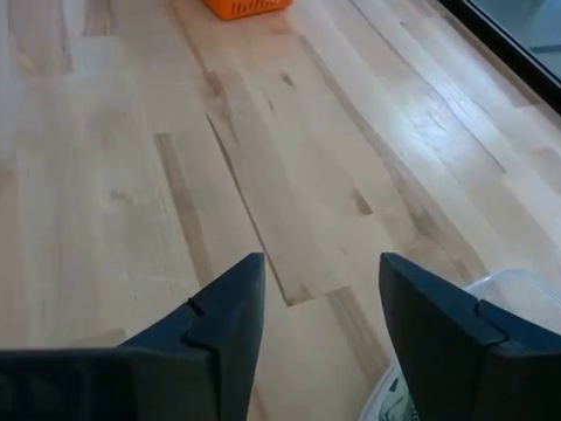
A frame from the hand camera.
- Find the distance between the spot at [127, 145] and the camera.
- 27.5 cm or so.
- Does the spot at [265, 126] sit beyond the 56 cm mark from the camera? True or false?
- false
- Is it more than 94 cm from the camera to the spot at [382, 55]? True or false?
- false
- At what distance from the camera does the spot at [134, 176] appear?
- Looks like 26.0 cm.
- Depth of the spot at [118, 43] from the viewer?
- Close to 33.7 cm.
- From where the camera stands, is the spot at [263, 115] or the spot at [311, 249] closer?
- The spot at [311, 249] sits closer.
